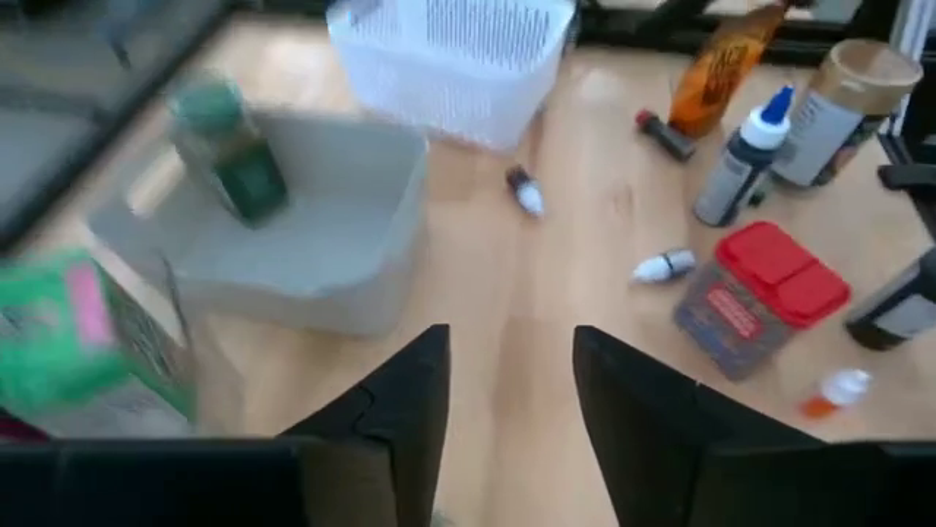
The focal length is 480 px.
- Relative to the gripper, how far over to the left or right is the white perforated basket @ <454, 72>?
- 2.6 centimetres to the left
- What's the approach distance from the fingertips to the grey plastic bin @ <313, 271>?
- About 23.9 centimetres
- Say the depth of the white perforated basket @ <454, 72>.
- About 38.4 centimetres
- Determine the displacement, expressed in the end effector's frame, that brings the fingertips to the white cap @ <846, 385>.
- 20.2 centimetres to the right; 9.9 centimetres down; 13.2 centimetres forward
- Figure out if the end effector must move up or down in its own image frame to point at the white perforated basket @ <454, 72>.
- Up
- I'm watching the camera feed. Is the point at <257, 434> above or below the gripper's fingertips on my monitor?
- Below
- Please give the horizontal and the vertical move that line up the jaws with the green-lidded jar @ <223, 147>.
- 18.0 centimetres to the left; 2.3 centimetres up
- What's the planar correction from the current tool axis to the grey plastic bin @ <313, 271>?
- 13.1 centimetres to the left; 7.0 centimetres down
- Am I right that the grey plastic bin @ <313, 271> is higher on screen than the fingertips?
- Yes
